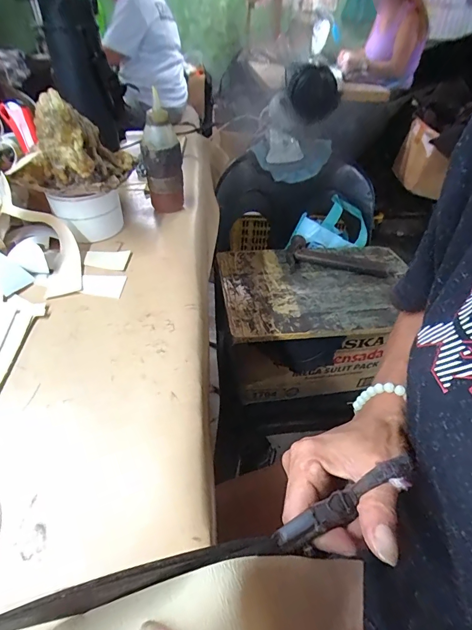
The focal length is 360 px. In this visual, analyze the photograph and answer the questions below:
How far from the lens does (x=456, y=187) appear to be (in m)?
0.239

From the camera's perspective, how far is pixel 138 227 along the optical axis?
0.490 meters

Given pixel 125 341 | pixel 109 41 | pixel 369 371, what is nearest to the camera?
pixel 125 341

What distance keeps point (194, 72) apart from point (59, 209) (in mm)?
2047

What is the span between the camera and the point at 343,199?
0.853 m

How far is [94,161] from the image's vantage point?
1.376 ft

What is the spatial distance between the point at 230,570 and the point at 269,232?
724 millimetres

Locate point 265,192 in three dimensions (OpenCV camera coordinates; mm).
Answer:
(66, -275, 822)

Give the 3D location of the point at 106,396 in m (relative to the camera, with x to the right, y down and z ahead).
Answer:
(-0.105, 0.066, 0.295)

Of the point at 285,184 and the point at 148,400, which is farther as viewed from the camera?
the point at 285,184

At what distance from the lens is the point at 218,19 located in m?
2.104

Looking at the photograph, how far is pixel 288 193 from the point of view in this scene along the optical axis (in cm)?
83.3

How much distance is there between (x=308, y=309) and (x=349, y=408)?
27.2 centimetres

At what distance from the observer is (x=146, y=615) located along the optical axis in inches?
5.52

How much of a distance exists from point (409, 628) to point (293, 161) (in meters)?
0.793

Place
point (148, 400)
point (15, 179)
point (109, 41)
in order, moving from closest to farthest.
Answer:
point (148, 400)
point (15, 179)
point (109, 41)

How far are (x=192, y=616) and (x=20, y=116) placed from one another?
63.5 cm

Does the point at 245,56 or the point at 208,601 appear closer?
the point at 208,601

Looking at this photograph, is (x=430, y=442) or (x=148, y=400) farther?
(x=148, y=400)

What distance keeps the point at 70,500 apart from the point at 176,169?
399mm

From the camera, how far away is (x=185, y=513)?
232mm

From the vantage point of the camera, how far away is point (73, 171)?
1.351 ft

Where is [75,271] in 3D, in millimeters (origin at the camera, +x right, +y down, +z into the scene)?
(-187, -51, 423)
